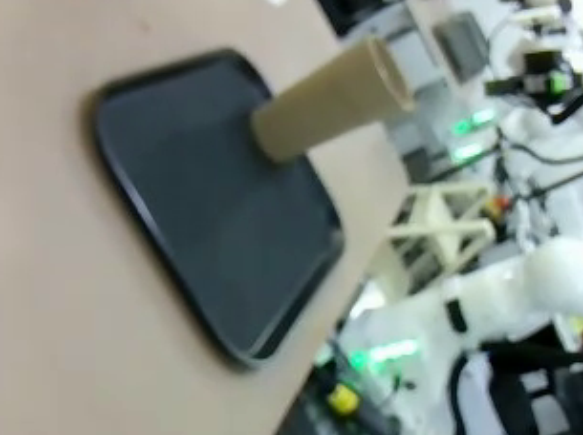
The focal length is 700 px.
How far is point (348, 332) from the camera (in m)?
1.13
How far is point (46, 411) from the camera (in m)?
0.38
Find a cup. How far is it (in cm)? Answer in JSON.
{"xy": [358, 88], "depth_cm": 67.1}
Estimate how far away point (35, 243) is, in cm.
41.9
